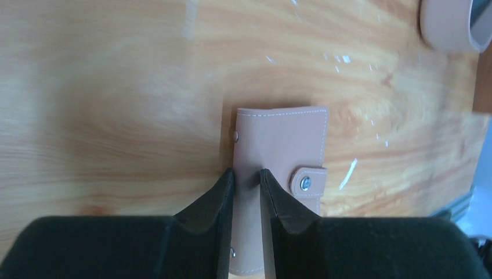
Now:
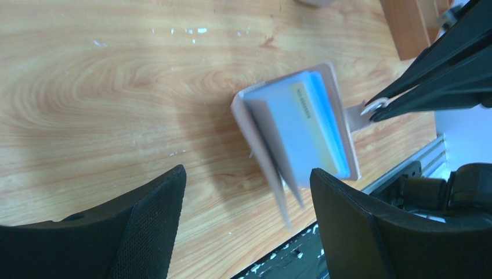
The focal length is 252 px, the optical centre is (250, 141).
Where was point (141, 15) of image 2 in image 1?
[308, 36]
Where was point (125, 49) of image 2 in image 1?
[287, 69]
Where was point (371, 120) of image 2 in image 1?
moved
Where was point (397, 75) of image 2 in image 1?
[464, 127]
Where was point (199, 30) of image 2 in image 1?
[344, 58]
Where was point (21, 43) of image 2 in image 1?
[217, 51]
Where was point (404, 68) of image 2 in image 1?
[473, 120]
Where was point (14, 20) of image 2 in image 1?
[218, 27]
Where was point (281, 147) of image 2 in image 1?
moved
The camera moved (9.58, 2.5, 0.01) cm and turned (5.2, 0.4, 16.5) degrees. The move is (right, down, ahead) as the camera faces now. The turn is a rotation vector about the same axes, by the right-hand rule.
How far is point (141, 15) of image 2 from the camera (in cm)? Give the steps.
Match in image 1: (308, 36)
Lens distortion: small
Corrected for the turn = (308, 36) rotated by (-5.2, -0.4, -16.5) degrees = (276, 50)
Shift in x = 276 - 141 = 135 px
Pixels from centre = 276 - 250 = 26 px
Depth = (focal length × move right - pixels from centre × move ahead) / shift = (252 × 9.58 - 26 × 0.01) / 135 = (2414.16 - 0.26) / 135 = 2413.9 / 135 = 17.9 cm
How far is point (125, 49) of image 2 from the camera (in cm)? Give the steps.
Match in image 1: (287, 69)
Lens distortion: small
Corrected for the turn = (287, 69) rotated by (-5.2, -0.4, -16.5) degrees = (266, 86)
Shift in x = 266 - 125 = 141 px
Pixels from centre = 266 - 250 = 16 px
Depth = (focal length × move right - pixels from centre × move ahead) / shift = (252 × 9.58 - 16 × 0.01) / 141 = (2414.16 - 0.16) / 141 = 2414 / 141 = 17.1 cm
